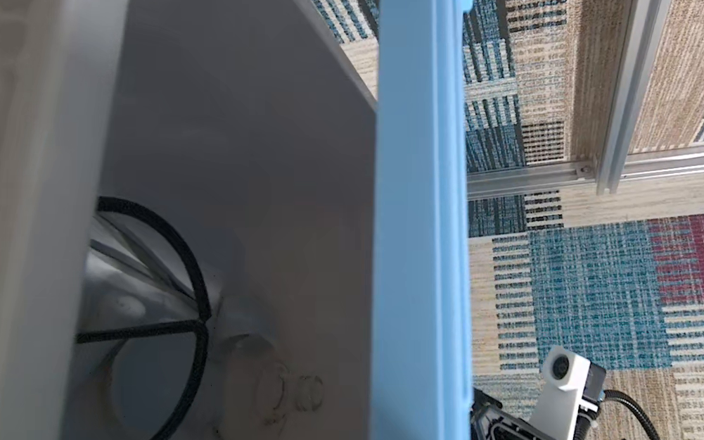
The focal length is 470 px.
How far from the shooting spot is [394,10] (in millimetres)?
76

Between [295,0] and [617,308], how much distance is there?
0.661 meters

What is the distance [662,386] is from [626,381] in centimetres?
5.0

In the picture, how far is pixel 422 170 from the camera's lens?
6.9cm

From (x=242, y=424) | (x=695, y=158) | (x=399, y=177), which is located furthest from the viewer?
(x=695, y=158)

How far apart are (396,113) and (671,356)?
73.2 centimetres

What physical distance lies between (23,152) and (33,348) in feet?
0.109

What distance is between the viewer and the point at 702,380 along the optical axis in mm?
580

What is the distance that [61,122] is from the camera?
0.104 metres

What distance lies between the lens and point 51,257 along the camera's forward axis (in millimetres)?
102

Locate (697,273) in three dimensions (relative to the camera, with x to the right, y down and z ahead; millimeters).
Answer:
(519, 75, 623)

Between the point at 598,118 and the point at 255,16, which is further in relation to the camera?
the point at 598,118

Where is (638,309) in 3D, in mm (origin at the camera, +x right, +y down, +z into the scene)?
(435, 127, 644)

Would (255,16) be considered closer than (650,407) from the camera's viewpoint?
Yes

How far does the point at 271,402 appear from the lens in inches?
13.85

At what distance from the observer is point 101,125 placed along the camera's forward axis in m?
0.112

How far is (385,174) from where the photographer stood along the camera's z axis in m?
0.071

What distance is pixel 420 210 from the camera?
0.224 ft

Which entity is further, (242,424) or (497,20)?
(497,20)

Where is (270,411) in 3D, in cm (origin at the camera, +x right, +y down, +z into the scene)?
(-5.4, 12.7, 35.2)

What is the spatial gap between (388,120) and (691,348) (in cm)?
74.0

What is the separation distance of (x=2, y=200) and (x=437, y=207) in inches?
3.17

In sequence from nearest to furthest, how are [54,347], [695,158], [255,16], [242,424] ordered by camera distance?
1. [54,347]
2. [255,16]
3. [242,424]
4. [695,158]
